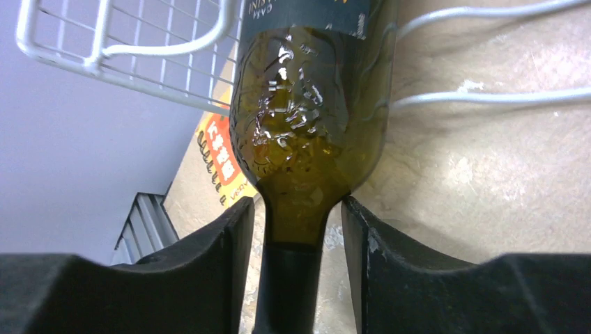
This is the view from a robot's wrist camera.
Q1. What is the fingertip distance to the bottle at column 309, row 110, in centimetres?
A1. 5.4 centimeters.

